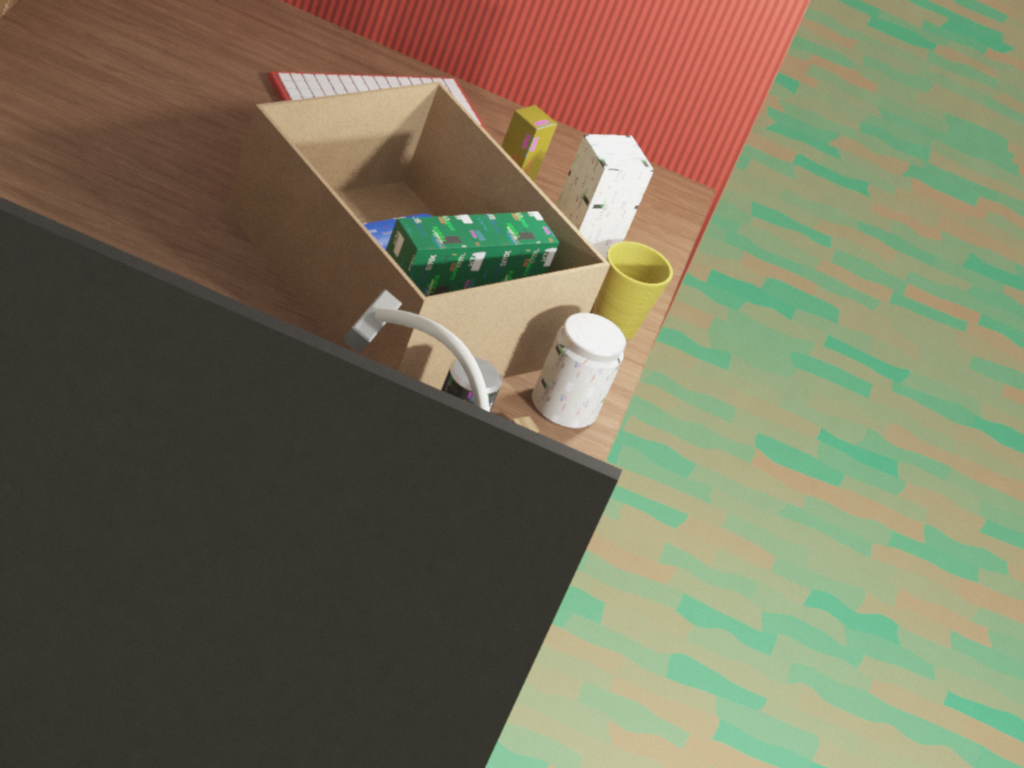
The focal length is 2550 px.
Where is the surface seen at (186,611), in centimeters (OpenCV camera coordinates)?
(-37.9, 26.5, 296.4)

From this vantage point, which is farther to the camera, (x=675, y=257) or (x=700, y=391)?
(x=700, y=391)

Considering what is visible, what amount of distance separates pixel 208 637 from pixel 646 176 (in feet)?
2.863

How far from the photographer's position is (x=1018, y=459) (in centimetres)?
470.5

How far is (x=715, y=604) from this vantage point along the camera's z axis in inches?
162.22

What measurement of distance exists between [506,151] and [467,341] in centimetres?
35.7

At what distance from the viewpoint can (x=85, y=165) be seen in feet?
11.003

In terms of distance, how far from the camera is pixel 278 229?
3288mm

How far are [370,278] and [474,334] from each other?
0.149 m

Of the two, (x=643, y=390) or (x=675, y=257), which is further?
(x=643, y=390)

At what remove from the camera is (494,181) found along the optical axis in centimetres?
339.9

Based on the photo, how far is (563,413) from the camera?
3.232 metres

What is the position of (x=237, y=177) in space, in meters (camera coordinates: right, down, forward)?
(-0.360, -0.271, 3.342)

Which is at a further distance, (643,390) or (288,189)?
(643,390)

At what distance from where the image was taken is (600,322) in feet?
10.588

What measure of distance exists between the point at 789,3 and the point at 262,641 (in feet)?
4.139

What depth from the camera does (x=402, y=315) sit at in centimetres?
278.6
